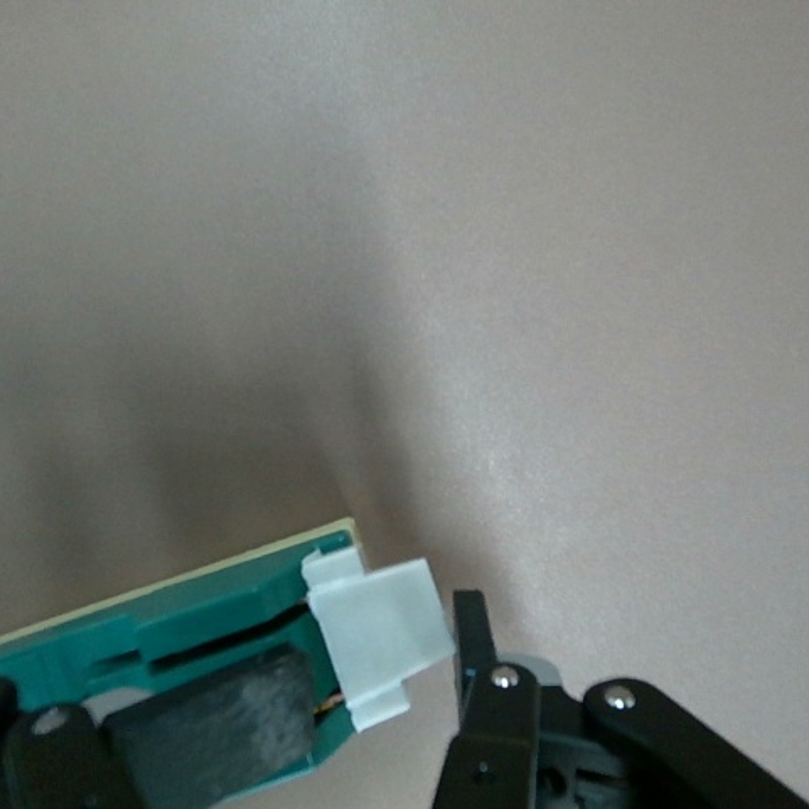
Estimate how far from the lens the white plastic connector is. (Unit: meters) 0.149 m.
